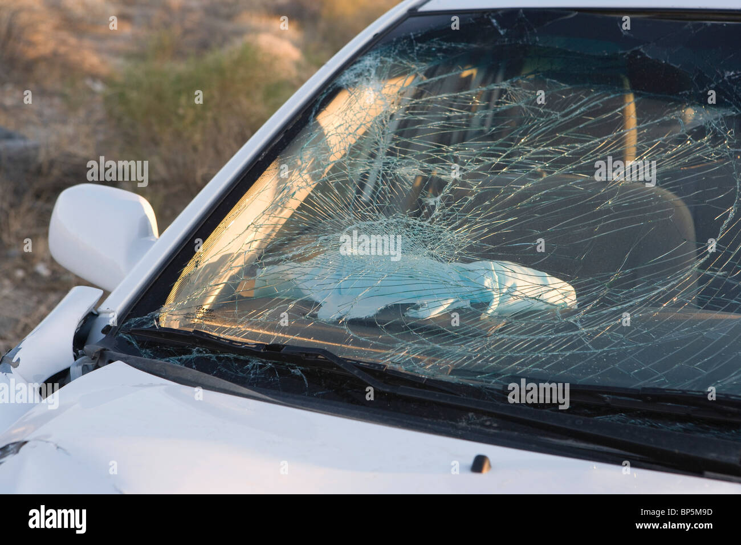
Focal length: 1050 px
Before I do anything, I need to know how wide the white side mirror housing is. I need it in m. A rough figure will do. 0.2 m
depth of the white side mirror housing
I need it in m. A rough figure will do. 1.9 m
